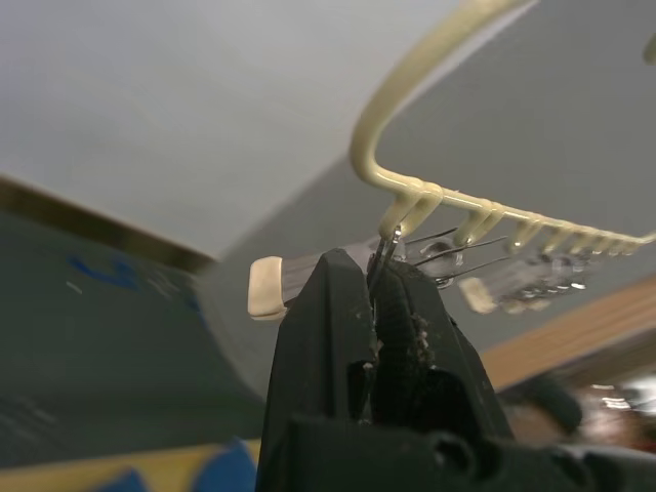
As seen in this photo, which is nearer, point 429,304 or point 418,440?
point 418,440

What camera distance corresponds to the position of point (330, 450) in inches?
1.89

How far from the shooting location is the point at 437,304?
7.6 cm

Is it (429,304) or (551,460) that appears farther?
(429,304)

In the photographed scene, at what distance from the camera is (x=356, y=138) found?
0.269 ft

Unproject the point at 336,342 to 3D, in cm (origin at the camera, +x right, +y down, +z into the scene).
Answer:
(0.1, 1.6, 6.4)

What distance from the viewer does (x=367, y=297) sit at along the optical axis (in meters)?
0.074

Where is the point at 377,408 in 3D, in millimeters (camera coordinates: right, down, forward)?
(8, 28, 68)

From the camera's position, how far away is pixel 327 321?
6.8 cm

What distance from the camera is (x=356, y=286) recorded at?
0.076m

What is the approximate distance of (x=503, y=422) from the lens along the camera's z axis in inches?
2.40

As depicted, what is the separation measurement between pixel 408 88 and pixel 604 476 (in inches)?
2.75

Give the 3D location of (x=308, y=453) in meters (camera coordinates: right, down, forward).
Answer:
(-0.003, 0.025, 0.047)

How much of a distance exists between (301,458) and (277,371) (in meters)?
0.022

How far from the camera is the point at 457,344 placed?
69 millimetres

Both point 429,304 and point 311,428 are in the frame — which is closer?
point 311,428

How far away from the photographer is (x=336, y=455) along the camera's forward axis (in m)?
0.048
